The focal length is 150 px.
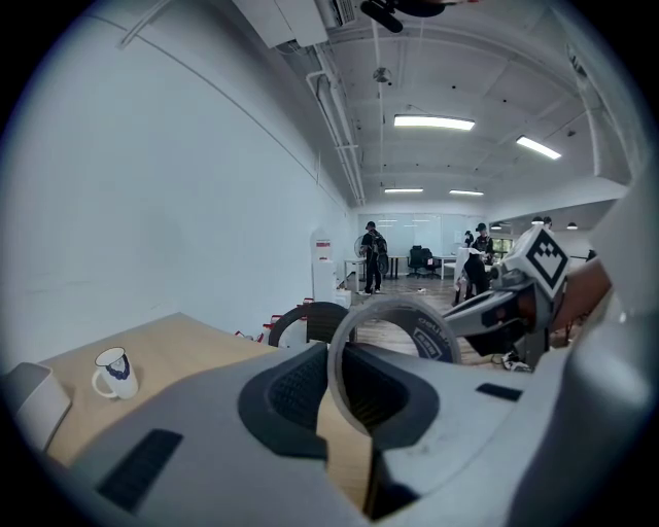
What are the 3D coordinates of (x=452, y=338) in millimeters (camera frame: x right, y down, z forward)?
(93, 57, 95)

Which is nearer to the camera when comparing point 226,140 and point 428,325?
point 428,325

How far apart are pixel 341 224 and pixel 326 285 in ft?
7.764

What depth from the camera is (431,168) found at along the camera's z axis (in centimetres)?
392.7

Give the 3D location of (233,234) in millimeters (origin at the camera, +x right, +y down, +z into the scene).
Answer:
(-657, -204, 925)

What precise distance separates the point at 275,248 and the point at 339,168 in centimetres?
347.6

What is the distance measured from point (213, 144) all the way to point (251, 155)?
37.3 centimetres

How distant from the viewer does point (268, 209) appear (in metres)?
1.277

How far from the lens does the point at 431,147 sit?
3.048 metres

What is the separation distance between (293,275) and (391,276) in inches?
162.11

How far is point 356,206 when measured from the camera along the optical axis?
510.6 centimetres

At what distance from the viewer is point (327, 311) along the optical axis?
1.001 meters

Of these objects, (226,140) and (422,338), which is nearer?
(422,338)

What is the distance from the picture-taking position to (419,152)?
3369 millimetres

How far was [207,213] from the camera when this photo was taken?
724 mm

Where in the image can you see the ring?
(427, 330)

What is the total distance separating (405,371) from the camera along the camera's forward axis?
60 mm

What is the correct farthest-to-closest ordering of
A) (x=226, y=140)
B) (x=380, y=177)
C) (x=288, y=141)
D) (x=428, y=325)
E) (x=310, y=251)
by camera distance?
(x=380, y=177), (x=310, y=251), (x=288, y=141), (x=226, y=140), (x=428, y=325)
